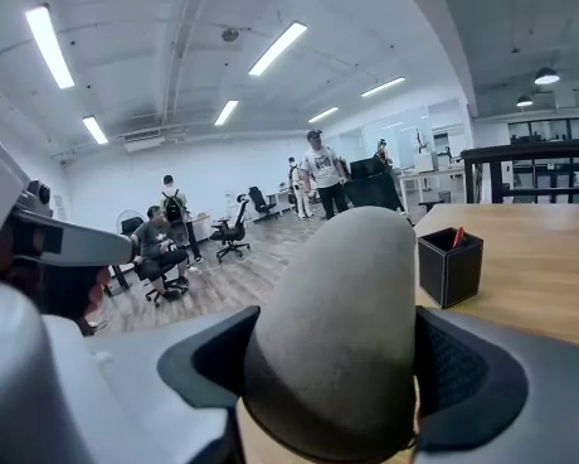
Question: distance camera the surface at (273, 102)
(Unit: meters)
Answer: 4.909 m.

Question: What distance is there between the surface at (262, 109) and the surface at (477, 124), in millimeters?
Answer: 7358 mm.

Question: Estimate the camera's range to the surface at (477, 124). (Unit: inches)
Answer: 149.6 in.

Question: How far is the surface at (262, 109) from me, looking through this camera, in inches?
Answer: 199.9 in.

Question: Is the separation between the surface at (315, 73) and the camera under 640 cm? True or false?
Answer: True.

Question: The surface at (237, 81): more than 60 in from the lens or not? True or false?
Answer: True.

